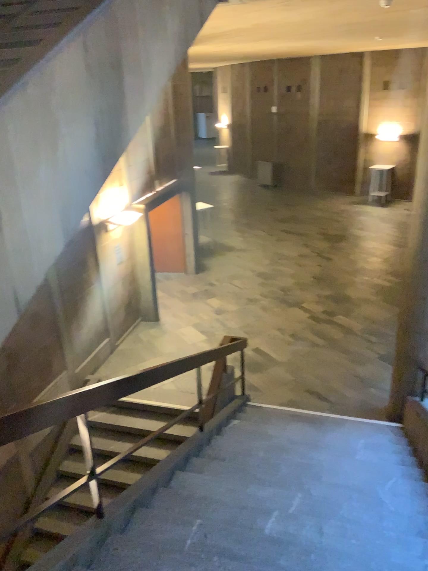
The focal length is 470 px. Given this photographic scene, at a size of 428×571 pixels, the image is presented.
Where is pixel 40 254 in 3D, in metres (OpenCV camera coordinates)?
(-0.81, -0.12, 2.22)

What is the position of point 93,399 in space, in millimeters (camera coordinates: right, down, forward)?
(-617, 620, 2447)

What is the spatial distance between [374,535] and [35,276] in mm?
2427

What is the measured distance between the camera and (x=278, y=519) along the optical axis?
2.93m

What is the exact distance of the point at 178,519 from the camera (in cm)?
286

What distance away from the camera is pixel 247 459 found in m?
3.95

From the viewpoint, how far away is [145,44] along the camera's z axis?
10.1 feet

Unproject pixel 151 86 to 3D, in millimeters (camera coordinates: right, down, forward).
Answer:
(-423, -1321, 3256)

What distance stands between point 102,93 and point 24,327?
1448 mm

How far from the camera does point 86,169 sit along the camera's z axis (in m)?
2.60

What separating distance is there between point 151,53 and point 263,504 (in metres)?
3.10

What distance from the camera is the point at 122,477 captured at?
3.03 meters

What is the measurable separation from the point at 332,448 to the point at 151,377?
2330 millimetres

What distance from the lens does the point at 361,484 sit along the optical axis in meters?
3.64

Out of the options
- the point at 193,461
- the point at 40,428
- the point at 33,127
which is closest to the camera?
the point at 40,428

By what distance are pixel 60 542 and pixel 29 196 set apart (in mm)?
1651

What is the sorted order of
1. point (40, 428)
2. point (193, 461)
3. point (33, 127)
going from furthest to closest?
1. point (193, 461)
2. point (33, 127)
3. point (40, 428)

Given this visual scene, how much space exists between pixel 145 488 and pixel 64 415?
119 centimetres

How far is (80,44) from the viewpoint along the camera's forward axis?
2441 millimetres

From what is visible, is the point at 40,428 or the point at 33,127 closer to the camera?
the point at 40,428

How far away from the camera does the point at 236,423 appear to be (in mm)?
4914
